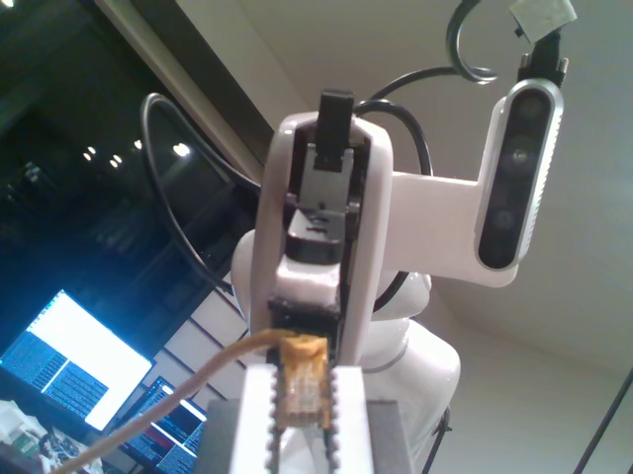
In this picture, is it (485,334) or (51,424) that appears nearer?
(51,424)

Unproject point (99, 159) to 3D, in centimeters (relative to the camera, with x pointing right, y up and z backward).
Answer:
(-95.5, 36.0, -265.8)

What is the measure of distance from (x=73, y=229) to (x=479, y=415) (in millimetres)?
2281

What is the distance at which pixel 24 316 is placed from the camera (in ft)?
8.09

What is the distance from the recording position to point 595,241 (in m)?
2.37

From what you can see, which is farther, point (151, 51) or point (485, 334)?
point (485, 334)

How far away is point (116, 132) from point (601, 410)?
8.620ft

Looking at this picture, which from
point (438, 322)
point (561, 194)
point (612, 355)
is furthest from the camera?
point (438, 322)

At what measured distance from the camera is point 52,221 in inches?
101.40

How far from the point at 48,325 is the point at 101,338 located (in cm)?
20.2

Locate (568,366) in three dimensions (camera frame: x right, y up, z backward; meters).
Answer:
(1.331, -0.667, -3.234)

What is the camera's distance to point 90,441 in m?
2.31

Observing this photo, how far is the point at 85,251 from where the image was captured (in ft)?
8.71

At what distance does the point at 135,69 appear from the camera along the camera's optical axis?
2.68m

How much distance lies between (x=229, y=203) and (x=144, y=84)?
709 millimetres

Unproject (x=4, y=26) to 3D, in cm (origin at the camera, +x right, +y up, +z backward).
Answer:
(-120.9, 83.3, -234.3)

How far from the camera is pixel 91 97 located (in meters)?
2.58

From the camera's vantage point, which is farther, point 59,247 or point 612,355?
point 612,355

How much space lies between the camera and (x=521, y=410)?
318.7cm

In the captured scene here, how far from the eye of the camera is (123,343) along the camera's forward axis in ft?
7.72

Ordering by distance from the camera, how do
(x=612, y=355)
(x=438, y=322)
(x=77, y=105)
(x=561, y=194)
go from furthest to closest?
(x=438, y=322) → (x=612, y=355) → (x=77, y=105) → (x=561, y=194)

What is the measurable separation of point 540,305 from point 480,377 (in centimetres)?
68.5

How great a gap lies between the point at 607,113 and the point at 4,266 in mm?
2290
